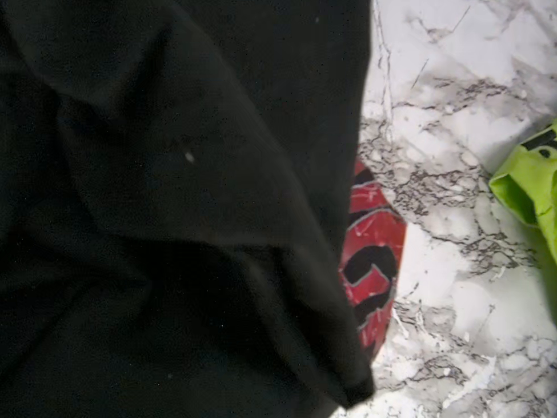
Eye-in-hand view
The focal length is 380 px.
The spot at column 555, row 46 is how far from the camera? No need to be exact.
About 304 mm.
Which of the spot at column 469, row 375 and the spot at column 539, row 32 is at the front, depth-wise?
The spot at column 469, row 375.
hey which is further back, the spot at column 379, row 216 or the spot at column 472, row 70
The spot at column 472, row 70.
